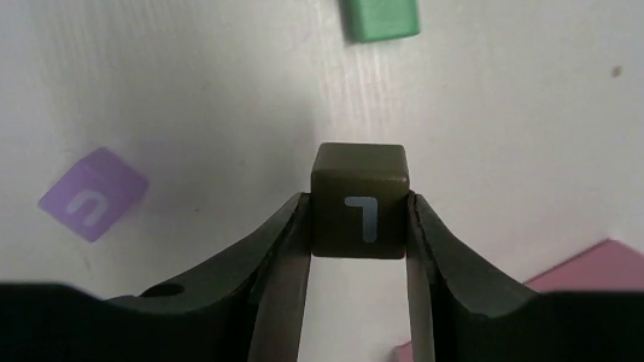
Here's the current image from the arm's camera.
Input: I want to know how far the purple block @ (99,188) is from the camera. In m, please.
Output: 0.213
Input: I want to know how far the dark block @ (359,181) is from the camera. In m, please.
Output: 0.139
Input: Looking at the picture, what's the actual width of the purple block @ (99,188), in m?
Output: 0.042
